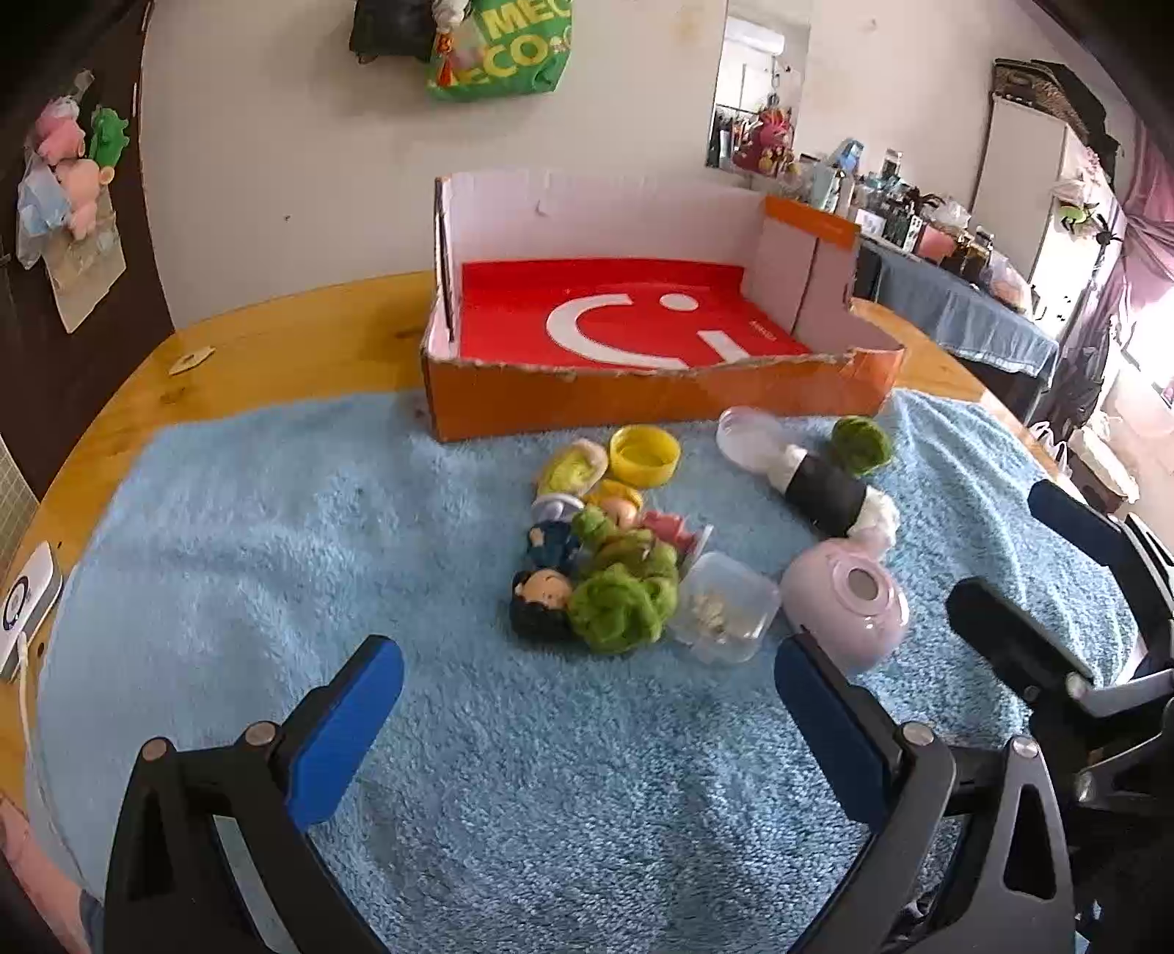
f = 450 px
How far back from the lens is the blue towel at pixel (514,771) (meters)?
Approx. 0.117 meters

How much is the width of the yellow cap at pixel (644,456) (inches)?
Approx. 1.3 inches

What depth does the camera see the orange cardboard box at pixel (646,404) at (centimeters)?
Approx. 22.4 centimeters

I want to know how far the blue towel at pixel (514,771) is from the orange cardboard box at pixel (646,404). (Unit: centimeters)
Approx. 17.8 centimeters

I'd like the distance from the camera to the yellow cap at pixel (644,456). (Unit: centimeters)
Approx. 21.2 centimeters

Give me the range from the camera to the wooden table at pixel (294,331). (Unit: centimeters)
Approx. 33.2 centimeters

